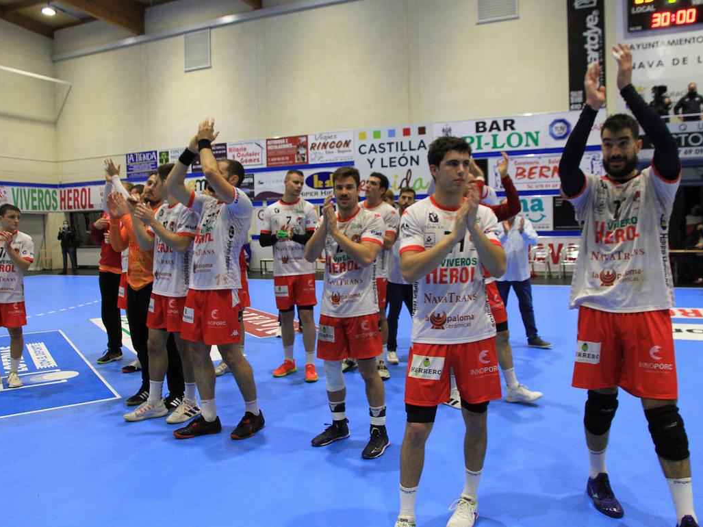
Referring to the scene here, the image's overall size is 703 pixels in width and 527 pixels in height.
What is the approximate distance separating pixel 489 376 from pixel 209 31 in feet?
65.0

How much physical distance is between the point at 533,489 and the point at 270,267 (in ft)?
54.5

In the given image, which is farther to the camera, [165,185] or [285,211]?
[285,211]

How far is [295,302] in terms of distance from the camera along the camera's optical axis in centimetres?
625

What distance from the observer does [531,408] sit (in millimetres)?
4916

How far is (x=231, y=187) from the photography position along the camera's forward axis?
4.17m

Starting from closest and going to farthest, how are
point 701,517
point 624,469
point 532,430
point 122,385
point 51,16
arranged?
point 701,517 < point 624,469 < point 532,430 < point 122,385 < point 51,16

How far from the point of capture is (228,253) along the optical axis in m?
4.42

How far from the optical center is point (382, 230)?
404cm

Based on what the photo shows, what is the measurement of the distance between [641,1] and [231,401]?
15.0 metres

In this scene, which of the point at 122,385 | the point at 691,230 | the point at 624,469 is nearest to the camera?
the point at 624,469

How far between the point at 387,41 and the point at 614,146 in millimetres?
15400

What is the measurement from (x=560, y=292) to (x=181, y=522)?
10.4 meters

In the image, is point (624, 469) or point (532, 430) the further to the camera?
point (532, 430)

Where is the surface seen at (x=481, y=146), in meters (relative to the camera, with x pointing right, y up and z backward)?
(3.76, 3.39, -15.57)

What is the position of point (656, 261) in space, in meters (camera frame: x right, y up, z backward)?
(1.72, 0.01, -3.03)

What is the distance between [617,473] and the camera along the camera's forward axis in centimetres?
366

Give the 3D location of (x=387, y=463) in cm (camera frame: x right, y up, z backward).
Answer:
(26, -146, -392)

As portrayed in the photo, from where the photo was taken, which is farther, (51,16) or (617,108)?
(51,16)

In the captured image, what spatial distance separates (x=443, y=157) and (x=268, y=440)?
9.08 feet

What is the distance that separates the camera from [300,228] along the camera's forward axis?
5875mm

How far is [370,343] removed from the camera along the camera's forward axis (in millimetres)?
4112

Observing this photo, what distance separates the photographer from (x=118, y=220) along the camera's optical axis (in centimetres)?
569
